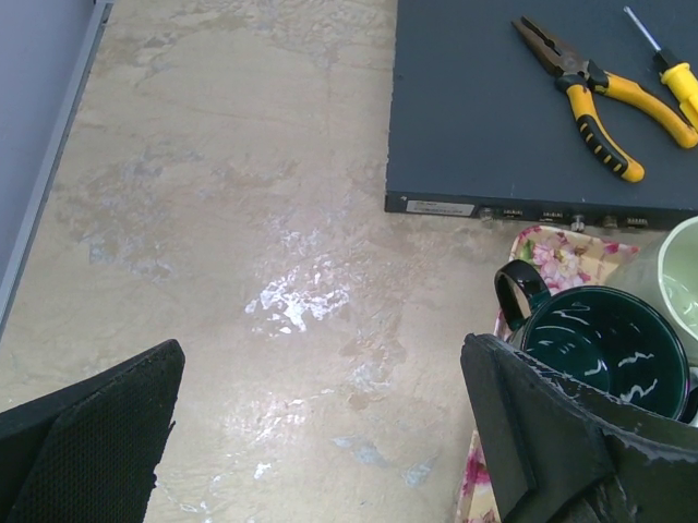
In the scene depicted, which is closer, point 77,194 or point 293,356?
point 293,356

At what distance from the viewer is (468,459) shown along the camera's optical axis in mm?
315

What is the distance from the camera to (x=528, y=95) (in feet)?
1.169

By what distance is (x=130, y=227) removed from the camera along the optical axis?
0.386 meters

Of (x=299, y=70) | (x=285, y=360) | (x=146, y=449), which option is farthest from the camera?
(x=299, y=70)

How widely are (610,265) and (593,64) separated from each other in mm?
153

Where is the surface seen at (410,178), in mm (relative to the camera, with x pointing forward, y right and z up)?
(340, 45, 60)

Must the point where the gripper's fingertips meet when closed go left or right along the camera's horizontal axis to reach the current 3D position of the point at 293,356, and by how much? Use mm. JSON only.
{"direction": "left", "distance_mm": 35}

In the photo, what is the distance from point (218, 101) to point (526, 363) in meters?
0.386

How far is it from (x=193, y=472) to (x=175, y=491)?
17mm

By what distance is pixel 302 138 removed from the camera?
405 millimetres

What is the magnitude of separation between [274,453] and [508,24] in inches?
14.92

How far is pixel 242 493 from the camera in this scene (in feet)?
1.050

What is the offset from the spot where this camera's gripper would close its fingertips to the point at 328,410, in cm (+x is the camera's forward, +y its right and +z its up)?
(18.6, -0.9, -8.0)

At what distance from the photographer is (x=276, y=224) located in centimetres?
38.1

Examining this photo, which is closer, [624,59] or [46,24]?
[624,59]

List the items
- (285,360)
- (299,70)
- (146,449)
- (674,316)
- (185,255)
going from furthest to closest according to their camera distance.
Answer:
(299,70)
(185,255)
(285,360)
(674,316)
(146,449)

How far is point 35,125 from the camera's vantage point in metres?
0.425

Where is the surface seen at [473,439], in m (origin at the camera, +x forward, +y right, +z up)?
(0.317, 0.086, -0.122)

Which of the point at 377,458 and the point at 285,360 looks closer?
the point at 377,458

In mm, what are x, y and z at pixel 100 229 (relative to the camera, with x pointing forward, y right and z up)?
(387, -204, 26)

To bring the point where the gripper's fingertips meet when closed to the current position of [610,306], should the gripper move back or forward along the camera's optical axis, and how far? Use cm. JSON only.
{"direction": "forward", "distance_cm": 12.3}

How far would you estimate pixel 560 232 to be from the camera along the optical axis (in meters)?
0.351

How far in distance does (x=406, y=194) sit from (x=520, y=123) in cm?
10.3

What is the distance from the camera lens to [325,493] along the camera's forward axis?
0.318m

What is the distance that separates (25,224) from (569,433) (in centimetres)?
46.0

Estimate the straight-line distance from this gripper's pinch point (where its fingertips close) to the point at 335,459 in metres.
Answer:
0.208
